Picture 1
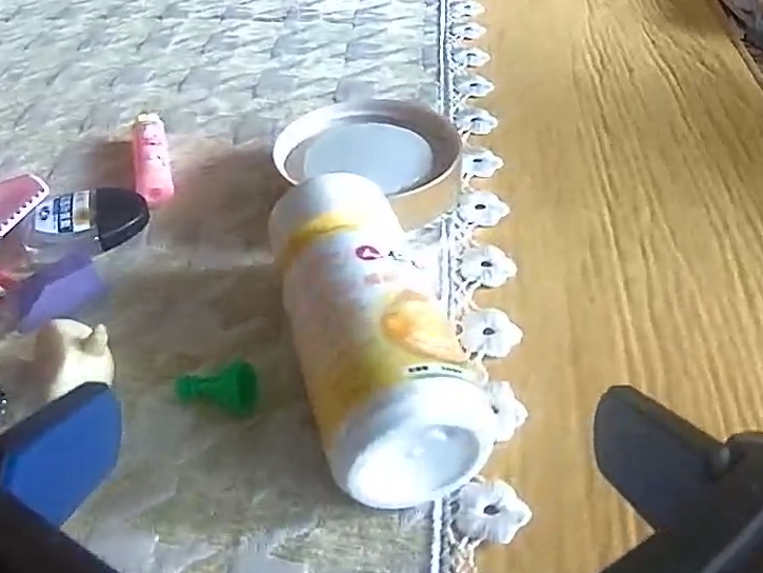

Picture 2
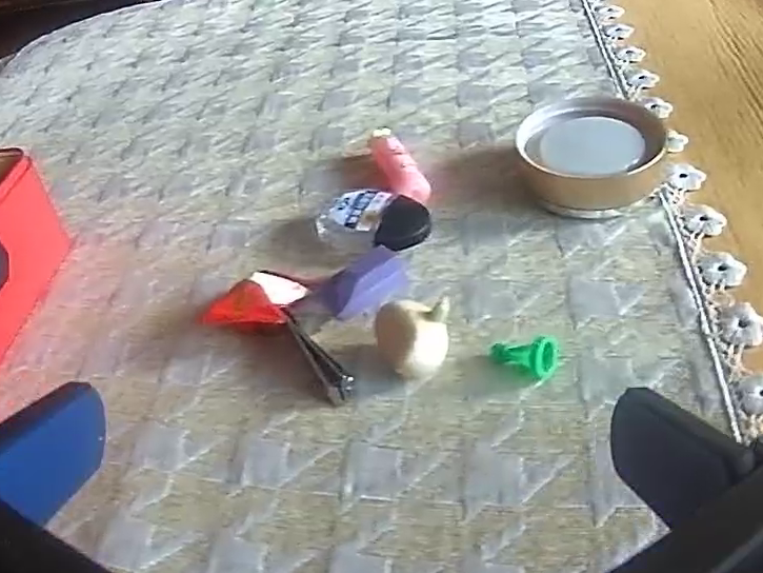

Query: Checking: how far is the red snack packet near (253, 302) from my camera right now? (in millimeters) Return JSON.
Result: {"answer_mm": 322}
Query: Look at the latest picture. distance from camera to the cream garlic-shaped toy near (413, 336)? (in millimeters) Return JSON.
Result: {"answer_mm": 284}
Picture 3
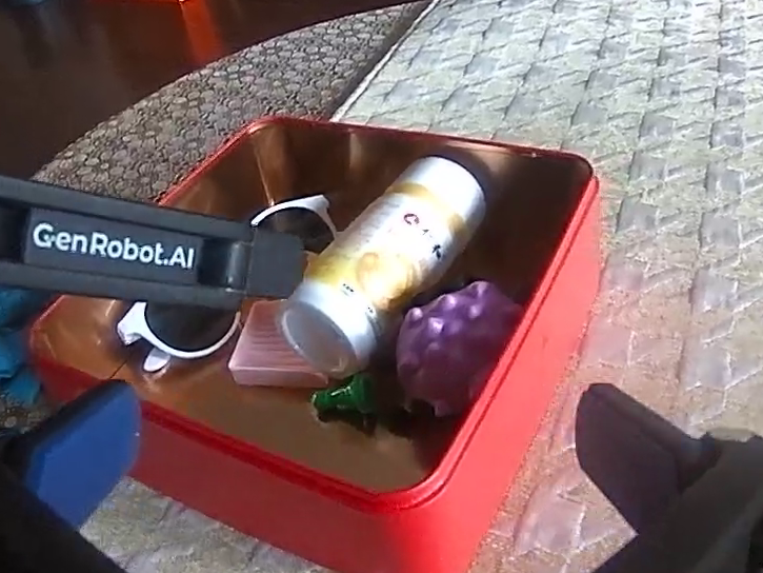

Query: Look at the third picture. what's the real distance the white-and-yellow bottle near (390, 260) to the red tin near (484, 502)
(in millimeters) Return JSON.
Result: {"answer_mm": 105}
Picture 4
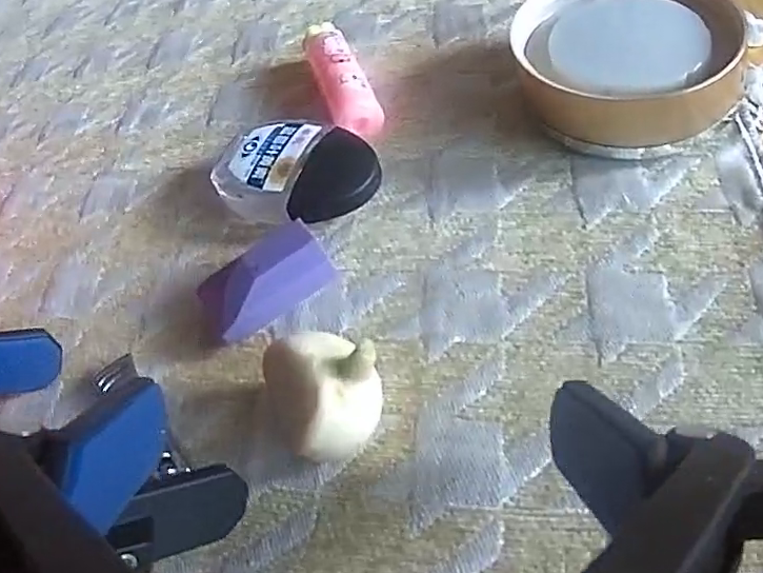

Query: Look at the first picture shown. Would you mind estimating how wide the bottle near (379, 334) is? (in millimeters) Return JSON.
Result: {"answer_mm": 42}
